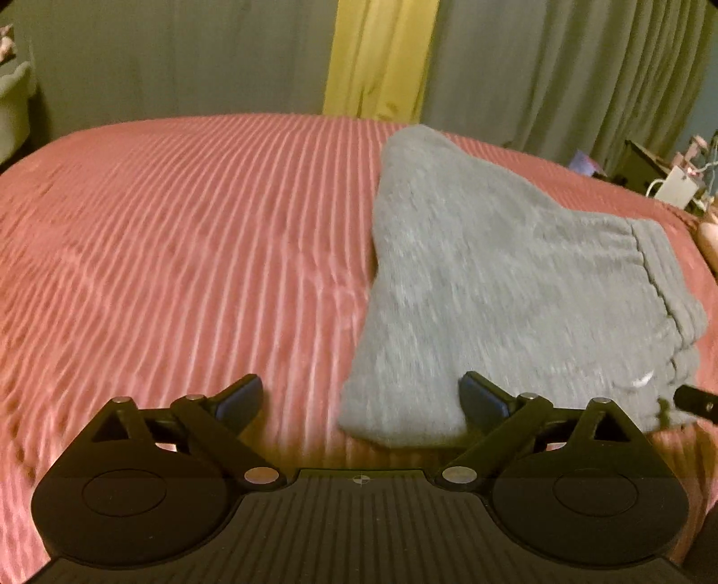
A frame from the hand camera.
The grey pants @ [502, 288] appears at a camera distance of 18.8 cm.
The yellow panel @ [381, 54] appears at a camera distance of 87.1 cm.
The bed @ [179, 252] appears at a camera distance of 23.7 cm.
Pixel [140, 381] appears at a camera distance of 17.0 cm.
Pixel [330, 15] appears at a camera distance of 73.3 cm.
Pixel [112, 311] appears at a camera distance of 19.4 cm.
